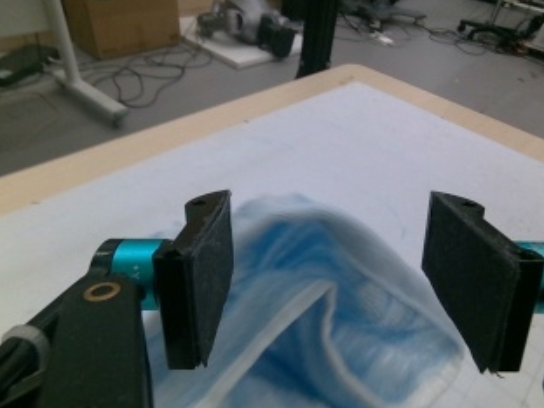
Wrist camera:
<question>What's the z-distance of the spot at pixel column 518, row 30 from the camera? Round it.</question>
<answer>9 ft</answer>
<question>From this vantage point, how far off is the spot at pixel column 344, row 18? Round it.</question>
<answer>10 ft</answer>
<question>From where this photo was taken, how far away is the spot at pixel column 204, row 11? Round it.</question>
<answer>9 ft</answer>
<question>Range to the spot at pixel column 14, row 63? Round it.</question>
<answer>6 ft</answer>
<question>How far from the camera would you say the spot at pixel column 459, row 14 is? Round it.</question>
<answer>11 ft</answer>
